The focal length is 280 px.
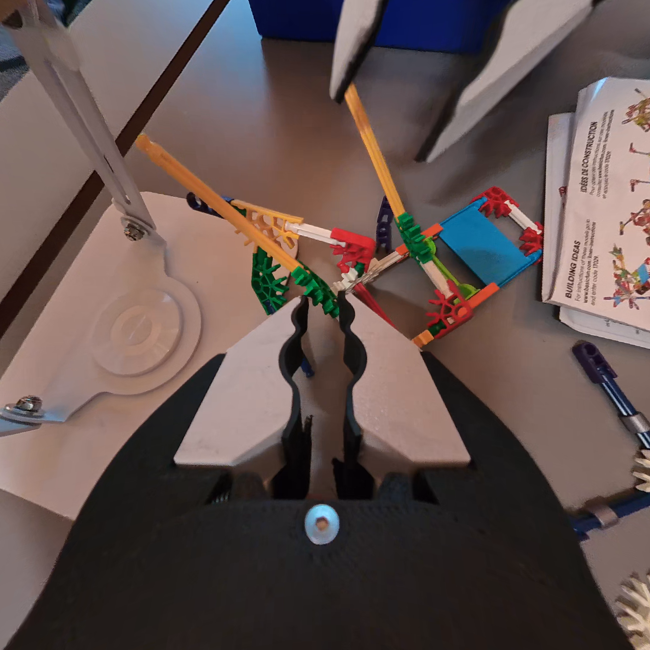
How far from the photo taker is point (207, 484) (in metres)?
0.058

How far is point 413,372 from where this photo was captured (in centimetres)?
8.7

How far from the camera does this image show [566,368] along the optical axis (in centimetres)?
17.3

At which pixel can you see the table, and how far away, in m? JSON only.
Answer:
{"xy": [279, 108], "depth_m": 0.266}

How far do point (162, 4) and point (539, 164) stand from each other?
0.452m

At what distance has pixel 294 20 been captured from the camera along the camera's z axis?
0.280 m

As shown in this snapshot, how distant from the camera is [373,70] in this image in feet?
0.895

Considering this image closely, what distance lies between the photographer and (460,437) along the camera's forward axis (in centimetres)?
6.8

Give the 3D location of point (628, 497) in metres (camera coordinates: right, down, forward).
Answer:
(0.157, 0.089, 0.146)

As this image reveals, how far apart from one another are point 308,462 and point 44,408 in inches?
6.85

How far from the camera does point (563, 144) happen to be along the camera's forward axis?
0.219 metres

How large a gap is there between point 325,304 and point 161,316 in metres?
0.122

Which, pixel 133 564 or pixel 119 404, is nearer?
pixel 133 564

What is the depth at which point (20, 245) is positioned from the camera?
237 mm

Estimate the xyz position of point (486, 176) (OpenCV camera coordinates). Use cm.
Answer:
(12.6, -11.5, 22.3)

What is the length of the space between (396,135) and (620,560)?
310 millimetres

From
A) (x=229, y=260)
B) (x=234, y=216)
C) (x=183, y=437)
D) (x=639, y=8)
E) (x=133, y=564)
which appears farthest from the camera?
(x=639, y=8)

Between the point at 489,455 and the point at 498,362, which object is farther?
the point at 498,362
